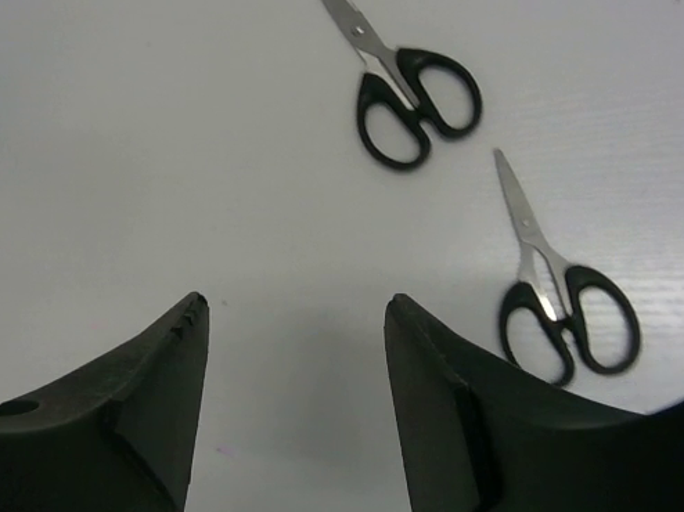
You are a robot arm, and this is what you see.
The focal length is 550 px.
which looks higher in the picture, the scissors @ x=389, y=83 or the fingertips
The scissors @ x=389, y=83

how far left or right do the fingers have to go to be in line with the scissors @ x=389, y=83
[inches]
Right by 2.0 in

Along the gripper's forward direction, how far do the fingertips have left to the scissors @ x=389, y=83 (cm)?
16.7 cm

